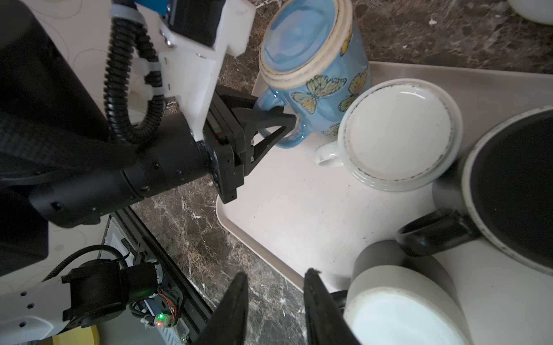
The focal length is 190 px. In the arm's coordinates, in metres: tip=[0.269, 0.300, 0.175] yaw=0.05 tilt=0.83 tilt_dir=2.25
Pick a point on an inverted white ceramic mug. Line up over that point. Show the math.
Inverted white ceramic mug: at (397, 131)
Going straight down, the gripper lands at: (347, 236)
Error right in the picture ≈ 0.059 m
Error up in the picture ≈ 0.084 m
Picture right, in the arm's axes = (cos(yaw), sin(yaw)) = (cos(0.05), sin(0.05)) = (0.999, 0.050)
Picture up, in the arm's axes = (-sin(yaw), cos(yaw)) = (-0.050, 0.999)
Move = error right * picture right + error up * picture up = 0.059 * (0.999, 0.050) + 0.084 * (-0.050, 0.999) = (0.055, 0.087) m
Target = tip + move = (0.269, 0.300) + (0.055, 0.087) = (0.324, 0.387) m
Length of the move = sqrt(0.055^2 + 0.087^2) = 0.103 m
Lined up already (within 0.02 m)? 0.103 >= 0.02, so no
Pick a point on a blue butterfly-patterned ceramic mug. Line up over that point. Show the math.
Blue butterfly-patterned ceramic mug: at (316, 59)
Going straight down, the gripper lands at: (347, 236)
Error right in the picture ≈ 0.013 m (measured parallel to the ground, though from here the point appears left of the landing spot)
Error up in the picture ≈ 0.134 m
Picture right, in the arm's axes = (cos(yaw), sin(yaw)) = (cos(0.05), sin(0.05)) = (0.999, 0.050)
Picture up, in the arm's axes = (-sin(yaw), cos(yaw)) = (-0.050, 0.999)
Move = error right * picture right + error up * picture up = 0.013 * (0.999, 0.050) + 0.134 * (-0.050, 0.999) = (0.006, 0.135) m
Target = tip + move = (0.269, 0.300) + (0.006, 0.135) = (0.275, 0.435) m
Length of the move = sqrt(0.006^2 + 0.135^2) = 0.135 m
Lined up already (within 0.02 m)? 0.135 >= 0.02, so no
